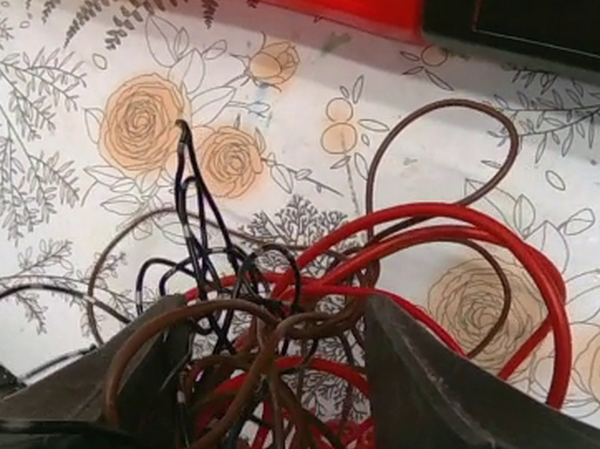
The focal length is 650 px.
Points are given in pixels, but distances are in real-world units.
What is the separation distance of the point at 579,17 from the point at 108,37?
179mm

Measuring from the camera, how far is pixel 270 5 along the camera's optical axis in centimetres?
24.1

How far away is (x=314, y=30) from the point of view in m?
0.234

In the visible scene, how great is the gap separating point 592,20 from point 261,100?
0.372 ft

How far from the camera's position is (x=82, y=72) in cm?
26.6

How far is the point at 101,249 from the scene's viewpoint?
25.1 cm

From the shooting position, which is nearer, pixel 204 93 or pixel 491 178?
pixel 491 178

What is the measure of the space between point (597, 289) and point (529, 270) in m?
0.030

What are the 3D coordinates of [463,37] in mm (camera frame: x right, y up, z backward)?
(46, 53, -185)

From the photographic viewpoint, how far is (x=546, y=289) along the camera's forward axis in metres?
0.177

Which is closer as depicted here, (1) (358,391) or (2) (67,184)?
(1) (358,391)

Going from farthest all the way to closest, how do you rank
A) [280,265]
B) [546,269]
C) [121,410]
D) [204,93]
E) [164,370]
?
[204,93], [280,265], [546,269], [164,370], [121,410]

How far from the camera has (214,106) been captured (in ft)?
0.799

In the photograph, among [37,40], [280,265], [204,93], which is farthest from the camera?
[37,40]

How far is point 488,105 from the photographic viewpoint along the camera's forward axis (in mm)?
211

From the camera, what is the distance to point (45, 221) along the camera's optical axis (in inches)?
10.30

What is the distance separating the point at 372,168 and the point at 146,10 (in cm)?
11.6

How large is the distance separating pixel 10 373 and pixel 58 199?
0.073 meters

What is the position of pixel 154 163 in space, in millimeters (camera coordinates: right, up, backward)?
(-56, 23, -249)

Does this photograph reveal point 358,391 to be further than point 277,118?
No

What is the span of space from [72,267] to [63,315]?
19mm

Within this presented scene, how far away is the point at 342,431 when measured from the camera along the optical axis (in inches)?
8.18

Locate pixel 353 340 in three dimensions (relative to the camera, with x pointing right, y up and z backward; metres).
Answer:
(0.017, -0.036, -0.204)
